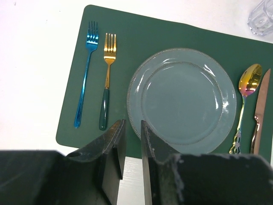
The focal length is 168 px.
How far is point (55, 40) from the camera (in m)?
0.343
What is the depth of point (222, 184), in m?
0.030
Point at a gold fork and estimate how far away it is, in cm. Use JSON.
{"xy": [107, 81], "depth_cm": 33.7}
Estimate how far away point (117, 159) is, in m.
0.102
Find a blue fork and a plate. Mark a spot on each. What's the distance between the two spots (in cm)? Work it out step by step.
Blue fork: at (86, 72), depth: about 33.7 cm
Plate: at (183, 100), depth: about 34.3 cm
Offset across the image: about 20.6 cm
Depth offset = 34.3 - 33.7 = 0.6 cm
Distance = sqrt(offset across the image^2 + depth offset^2) = sqrt(20.6^2 + 0.6^2) = 20.6 cm
